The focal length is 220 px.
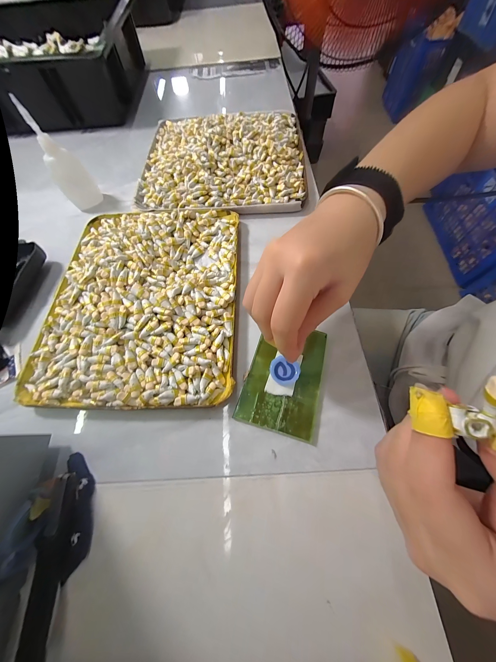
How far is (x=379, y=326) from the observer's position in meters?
0.414

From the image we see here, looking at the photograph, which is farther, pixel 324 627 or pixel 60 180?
pixel 60 180

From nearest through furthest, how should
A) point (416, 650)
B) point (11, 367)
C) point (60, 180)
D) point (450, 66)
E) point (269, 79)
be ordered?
point (416, 650) → point (11, 367) → point (60, 180) → point (269, 79) → point (450, 66)

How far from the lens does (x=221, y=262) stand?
25.8 cm

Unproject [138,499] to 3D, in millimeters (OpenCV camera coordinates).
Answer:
(-87, 135, 176)

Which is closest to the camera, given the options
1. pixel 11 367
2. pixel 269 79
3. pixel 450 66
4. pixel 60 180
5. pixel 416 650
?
pixel 416 650

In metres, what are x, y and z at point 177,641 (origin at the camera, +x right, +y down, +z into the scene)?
(-0.044, 0.193, 0.136)

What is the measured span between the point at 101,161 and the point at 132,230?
9.09 inches

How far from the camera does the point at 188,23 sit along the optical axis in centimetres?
61.7

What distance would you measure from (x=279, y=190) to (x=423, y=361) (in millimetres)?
310

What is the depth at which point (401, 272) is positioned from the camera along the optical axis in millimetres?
1138

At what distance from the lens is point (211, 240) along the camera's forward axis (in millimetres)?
275

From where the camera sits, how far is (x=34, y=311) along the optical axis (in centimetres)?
25.3

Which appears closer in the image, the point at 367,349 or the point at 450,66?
the point at 367,349

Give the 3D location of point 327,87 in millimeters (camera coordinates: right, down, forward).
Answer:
(414, -1267, 1141)

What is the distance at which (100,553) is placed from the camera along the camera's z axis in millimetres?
162

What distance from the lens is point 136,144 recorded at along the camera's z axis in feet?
1.252

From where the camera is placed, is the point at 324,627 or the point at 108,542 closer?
the point at 324,627

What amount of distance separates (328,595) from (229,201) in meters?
0.388

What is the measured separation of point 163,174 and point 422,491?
0.406 m

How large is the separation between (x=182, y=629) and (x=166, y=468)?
0.296 feet

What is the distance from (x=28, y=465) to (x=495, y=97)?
497 millimetres

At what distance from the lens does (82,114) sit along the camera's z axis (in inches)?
15.19
